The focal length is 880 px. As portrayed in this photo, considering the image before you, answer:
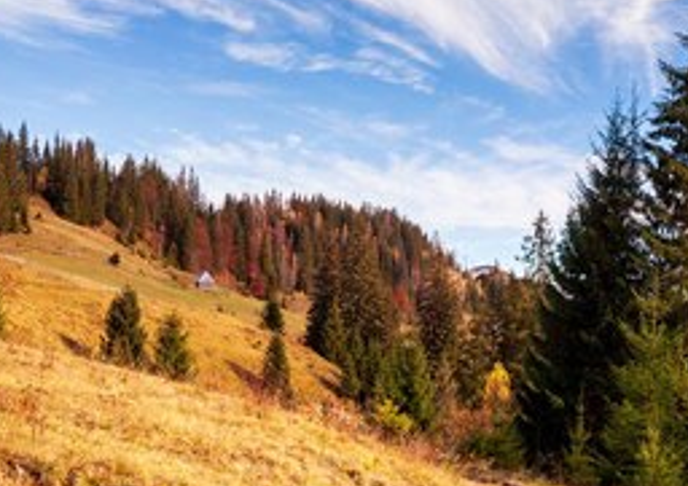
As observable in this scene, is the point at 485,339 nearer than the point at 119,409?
No

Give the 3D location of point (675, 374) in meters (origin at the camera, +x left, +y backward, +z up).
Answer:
(-8.02, -20.16, -3.20)

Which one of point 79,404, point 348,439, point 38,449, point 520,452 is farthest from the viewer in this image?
point 520,452

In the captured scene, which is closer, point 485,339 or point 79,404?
point 79,404

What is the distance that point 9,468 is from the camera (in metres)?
10.2

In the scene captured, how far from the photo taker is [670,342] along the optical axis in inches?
825

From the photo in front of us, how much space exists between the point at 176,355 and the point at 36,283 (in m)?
25.7

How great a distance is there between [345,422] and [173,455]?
28.8 feet

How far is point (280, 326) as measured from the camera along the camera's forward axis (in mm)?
74676

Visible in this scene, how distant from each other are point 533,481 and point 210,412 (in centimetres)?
986

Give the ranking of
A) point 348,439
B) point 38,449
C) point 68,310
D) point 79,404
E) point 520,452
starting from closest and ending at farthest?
point 38,449 < point 79,404 < point 348,439 < point 520,452 < point 68,310

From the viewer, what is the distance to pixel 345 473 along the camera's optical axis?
42.2ft

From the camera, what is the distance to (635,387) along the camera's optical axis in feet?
66.2

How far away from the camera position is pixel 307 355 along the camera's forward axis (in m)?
74.6

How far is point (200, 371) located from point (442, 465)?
39.5 meters

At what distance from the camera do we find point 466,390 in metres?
58.6

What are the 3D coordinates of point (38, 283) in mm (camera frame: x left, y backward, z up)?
(21913, -67596, -3183)

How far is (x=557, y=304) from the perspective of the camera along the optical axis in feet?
83.5

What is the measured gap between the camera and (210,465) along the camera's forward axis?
1144cm

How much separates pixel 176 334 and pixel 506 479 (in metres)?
27.7

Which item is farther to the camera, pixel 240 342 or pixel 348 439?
pixel 240 342

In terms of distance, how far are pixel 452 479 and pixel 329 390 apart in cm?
5307

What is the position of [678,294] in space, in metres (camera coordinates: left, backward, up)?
(-8.77, -21.98, -1.36)
